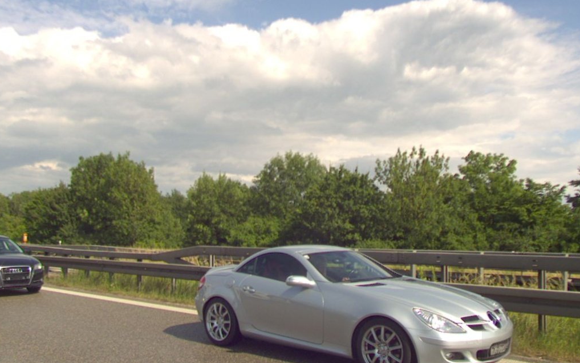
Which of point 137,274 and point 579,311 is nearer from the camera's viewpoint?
point 579,311

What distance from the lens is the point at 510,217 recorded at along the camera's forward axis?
1477 inches

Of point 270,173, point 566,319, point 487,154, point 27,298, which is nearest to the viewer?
point 566,319

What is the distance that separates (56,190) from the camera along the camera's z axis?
239 feet

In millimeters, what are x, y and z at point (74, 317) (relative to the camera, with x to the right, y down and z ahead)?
(-3762, 2298, 9542)

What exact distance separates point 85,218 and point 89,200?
5254mm

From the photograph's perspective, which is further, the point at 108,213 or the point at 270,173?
the point at 108,213

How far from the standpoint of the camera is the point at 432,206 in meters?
36.6

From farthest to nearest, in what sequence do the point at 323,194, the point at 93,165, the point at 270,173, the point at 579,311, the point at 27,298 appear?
the point at 93,165
the point at 270,173
the point at 323,194
the point at 27,298
the point at 579,311

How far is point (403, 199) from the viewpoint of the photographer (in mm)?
39773

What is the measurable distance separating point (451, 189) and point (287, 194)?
43.3ft

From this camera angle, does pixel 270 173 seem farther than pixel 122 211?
No

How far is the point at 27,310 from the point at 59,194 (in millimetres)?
63121

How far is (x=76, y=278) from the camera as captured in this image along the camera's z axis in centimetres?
1555

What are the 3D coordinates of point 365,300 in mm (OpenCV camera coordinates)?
(759, 1184, 5814)

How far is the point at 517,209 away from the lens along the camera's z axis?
34627 mm

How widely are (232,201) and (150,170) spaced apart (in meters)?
15.8

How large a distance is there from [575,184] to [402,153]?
42.7 feet

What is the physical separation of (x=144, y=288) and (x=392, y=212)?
28963mm

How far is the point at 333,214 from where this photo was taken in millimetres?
39078

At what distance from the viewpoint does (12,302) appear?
1157 centimetres

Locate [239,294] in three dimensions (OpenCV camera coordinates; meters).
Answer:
(-0.63, 1.34, 6.86)

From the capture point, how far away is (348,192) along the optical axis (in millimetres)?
39250
